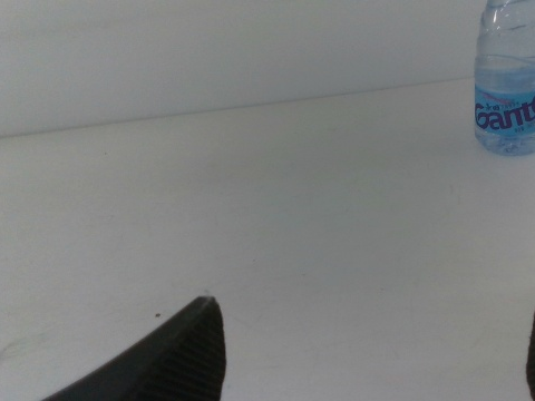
(1) Is the gripper currently to the right of the bottle at (514, 67), so that it must move left? (Y/N)
Solution: N
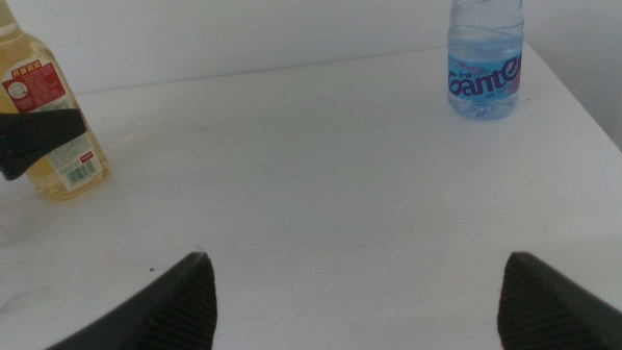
(2) Is the gripper currently to the right of the bottle at (486, 11), so that it must move left? (Y/N)
Solution: N
